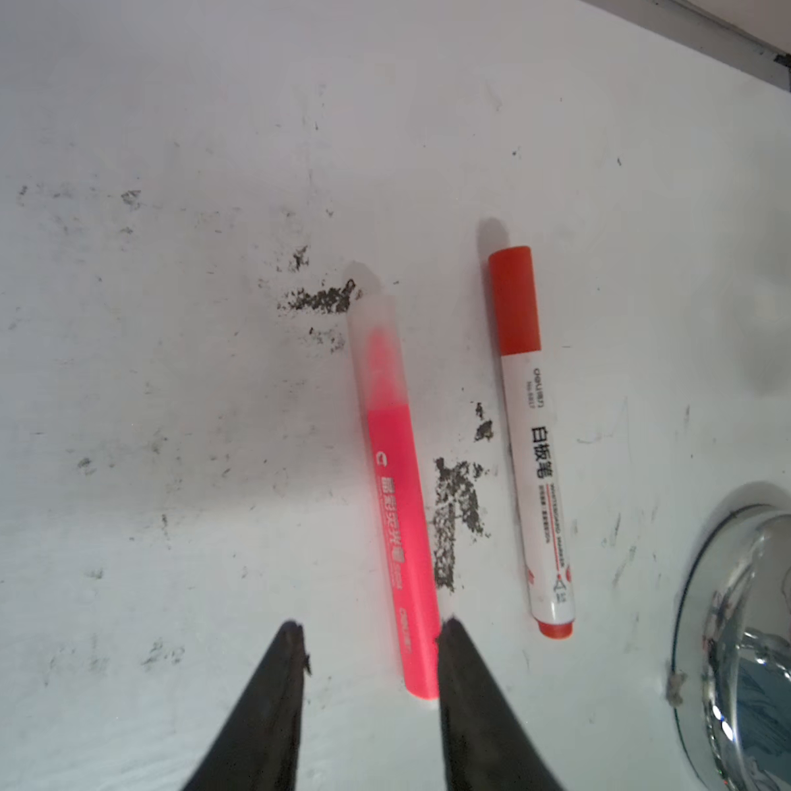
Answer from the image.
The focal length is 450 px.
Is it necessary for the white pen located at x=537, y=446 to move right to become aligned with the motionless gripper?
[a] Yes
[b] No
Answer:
b
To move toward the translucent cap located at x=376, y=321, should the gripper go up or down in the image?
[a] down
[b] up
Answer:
b
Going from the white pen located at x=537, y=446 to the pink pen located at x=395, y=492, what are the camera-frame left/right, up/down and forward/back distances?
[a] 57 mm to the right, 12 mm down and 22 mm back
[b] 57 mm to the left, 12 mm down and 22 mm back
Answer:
b
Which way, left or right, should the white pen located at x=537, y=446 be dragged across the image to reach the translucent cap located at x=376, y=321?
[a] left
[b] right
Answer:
a
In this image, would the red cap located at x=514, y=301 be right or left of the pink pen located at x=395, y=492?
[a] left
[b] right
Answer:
b
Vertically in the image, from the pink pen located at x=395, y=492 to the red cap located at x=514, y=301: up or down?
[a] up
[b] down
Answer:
a
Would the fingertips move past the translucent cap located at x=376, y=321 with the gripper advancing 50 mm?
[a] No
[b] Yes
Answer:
a
